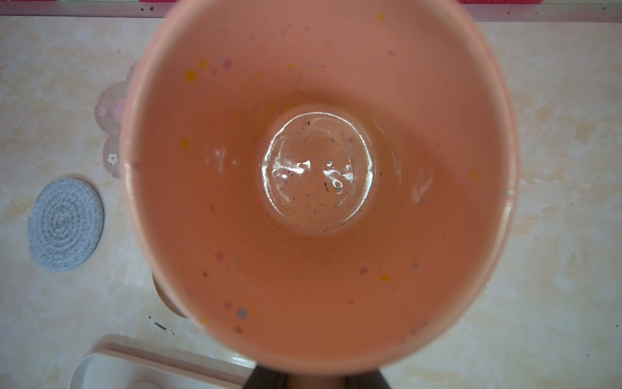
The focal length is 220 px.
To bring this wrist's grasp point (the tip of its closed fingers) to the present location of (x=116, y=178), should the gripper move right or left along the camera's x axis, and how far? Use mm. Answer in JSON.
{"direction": "left", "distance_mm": 250}

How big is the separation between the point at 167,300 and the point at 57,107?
0.968 feet

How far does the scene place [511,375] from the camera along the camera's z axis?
200 mm

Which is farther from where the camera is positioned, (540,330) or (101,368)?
(101,368)

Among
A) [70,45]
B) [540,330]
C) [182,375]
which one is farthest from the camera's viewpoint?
[70,45]

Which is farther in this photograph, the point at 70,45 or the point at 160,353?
the point at 70,45

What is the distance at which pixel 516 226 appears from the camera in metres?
0.211

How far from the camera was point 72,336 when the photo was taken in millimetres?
263

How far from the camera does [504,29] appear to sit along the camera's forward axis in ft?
0.754

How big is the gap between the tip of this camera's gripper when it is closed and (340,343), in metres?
0.041

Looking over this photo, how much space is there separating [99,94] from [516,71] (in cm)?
50.1

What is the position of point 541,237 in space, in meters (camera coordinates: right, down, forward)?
(0.217, 0.046, 0.207)

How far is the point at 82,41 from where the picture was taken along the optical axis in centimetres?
30.5

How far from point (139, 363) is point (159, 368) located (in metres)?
0.025

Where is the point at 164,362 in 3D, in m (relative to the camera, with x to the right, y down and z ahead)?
(-0.167, 0.185, 0.243)

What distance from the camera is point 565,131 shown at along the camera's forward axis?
0.699 feet

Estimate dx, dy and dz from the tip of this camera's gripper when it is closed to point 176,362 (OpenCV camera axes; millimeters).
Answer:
(-152, 134, 148)

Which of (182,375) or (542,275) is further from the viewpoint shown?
(182,375)

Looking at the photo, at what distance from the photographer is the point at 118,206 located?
10.69 inches

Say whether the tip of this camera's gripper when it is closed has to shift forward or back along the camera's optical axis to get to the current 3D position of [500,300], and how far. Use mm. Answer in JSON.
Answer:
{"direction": "forward", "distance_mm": 113}

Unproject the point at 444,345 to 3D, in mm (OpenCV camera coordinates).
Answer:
(125, 144, 209)

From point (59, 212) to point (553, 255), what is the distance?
55.1 centimetres

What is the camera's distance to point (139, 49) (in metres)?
0.290

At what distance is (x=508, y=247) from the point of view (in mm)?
210

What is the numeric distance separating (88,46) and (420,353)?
1.779ft

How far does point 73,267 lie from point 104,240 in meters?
0.047

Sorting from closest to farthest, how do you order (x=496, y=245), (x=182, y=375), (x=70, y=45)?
(x=496, y=245) → (x=182, y=375) → (x=70, y=45)
